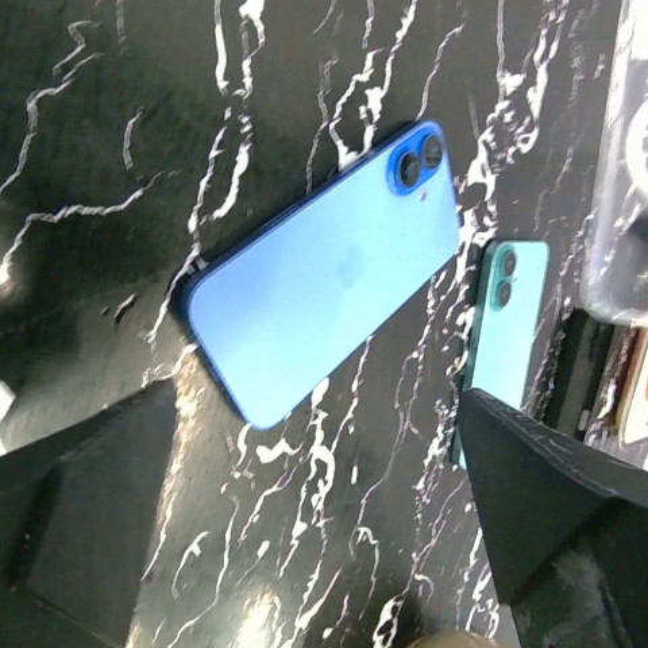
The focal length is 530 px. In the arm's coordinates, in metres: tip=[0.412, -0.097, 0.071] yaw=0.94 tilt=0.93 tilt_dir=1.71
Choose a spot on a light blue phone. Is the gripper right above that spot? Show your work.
Light blue phone: at (280, 309)
Spot straight below the gripper: (216, 353)
Offset right in the image ≈ 0.028 m
Offset up in the image ≈ 0.011 m
Image right, in the arm's axes = (cos(yaw), sin(yaw)) = (cos(0.94), sin(0.94)) = (0.590, 0.808)
Image up, in the arm's axes = (-sin(yaw), cos(yaw)) = (-0.808, 0.590)
Move = offset right × image right + offset up × image up = 0.028 × (0.590, 0.808) + 0.011 × (-0.808, 0.590) = (0.008, 0.029) m
New position = tip + move = (0.412, -0.097) + (0.008, 0.029) = (0.420, -0.068) m
Length of the move = √(0.008² + 0.029²) = 0.030 m
Lined up (within 0.02 m)? 0.030 ≥ 0.02, so no
